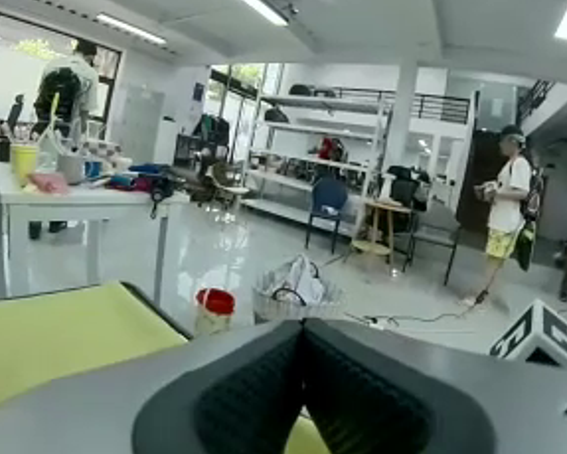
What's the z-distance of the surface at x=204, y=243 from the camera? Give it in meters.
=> 2.843
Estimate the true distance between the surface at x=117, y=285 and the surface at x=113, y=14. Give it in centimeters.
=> 496.5
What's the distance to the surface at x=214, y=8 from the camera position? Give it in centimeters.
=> 330.3
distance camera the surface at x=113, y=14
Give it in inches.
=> 137.9
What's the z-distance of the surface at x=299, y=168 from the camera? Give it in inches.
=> 176.2
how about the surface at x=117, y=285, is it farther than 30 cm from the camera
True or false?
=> True
